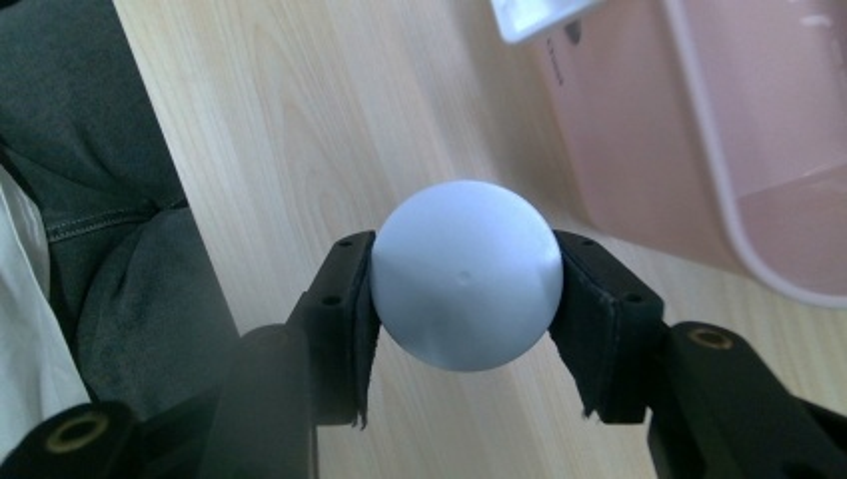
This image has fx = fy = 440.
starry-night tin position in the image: starry-night tin not visible
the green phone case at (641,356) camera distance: not in view
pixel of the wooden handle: not in this picture
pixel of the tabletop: (300,120)
